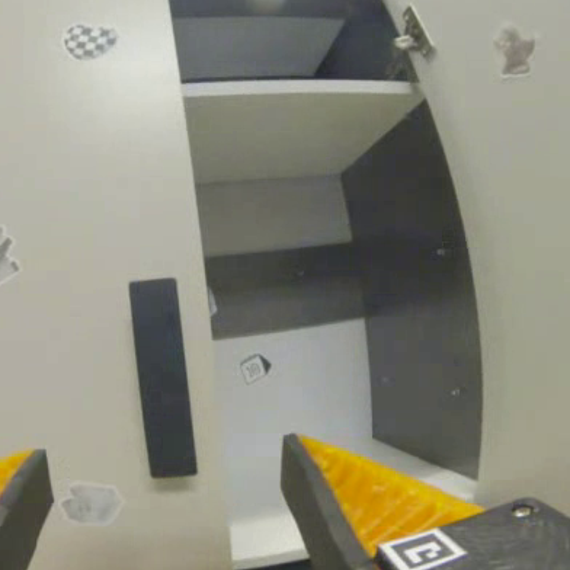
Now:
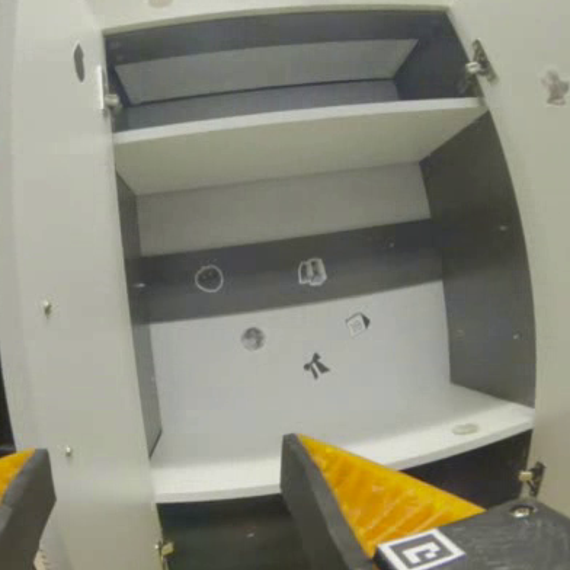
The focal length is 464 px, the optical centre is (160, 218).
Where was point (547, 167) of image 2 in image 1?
moved
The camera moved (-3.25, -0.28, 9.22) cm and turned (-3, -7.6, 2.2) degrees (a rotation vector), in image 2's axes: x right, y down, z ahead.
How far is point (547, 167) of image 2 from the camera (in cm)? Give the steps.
Match in image 1: it moved, so can't triangulate
Depth by eye ≈ 10.4 cm
